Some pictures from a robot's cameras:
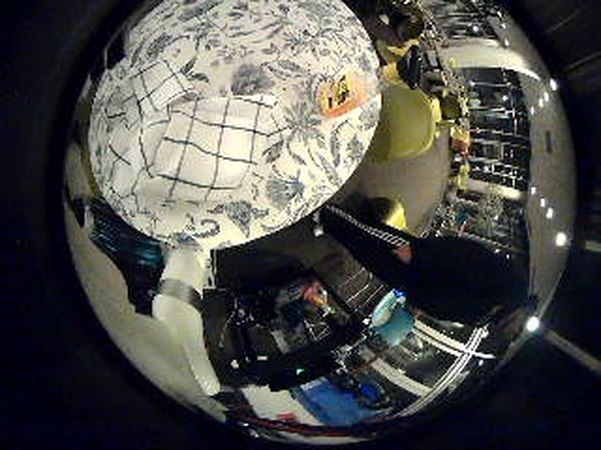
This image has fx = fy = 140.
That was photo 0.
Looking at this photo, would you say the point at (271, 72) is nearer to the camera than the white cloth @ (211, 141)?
No

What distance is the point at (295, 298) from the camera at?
1014 mm

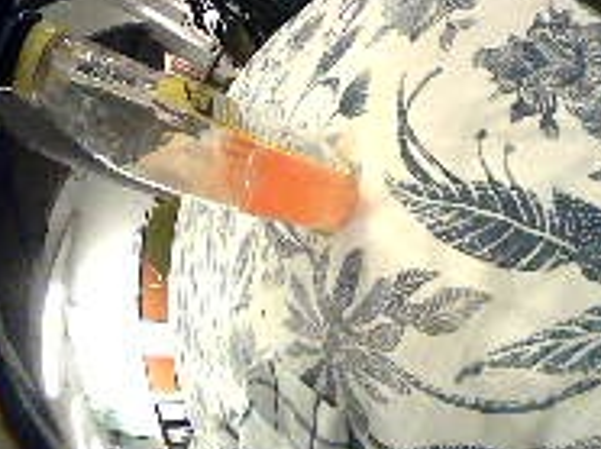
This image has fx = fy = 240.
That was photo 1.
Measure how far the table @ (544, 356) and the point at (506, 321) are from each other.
19 mm

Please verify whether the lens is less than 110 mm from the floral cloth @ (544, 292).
Yes

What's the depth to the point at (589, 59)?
33 mm

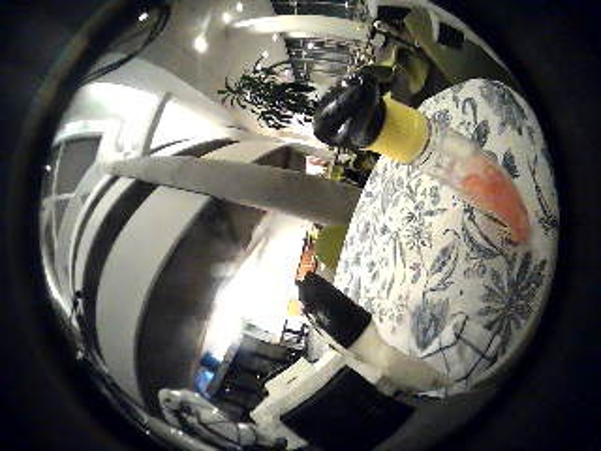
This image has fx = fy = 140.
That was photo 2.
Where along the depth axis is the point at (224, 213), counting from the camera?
2244 mm

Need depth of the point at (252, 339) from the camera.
3023 mm

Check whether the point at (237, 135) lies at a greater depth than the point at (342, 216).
Yes

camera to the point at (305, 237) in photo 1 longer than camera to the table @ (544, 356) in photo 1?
Yes

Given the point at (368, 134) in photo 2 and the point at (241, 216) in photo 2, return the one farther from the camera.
The point at (241, 216) in photo 2

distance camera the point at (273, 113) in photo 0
257 mm

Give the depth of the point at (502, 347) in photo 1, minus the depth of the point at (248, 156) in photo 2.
-2872 mm

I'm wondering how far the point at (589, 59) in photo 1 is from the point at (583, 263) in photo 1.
85 mm

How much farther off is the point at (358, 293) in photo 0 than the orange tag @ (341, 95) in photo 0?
1807 mm

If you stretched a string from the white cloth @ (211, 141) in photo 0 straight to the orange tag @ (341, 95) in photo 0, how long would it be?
252 mm

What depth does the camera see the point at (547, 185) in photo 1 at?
51 mm

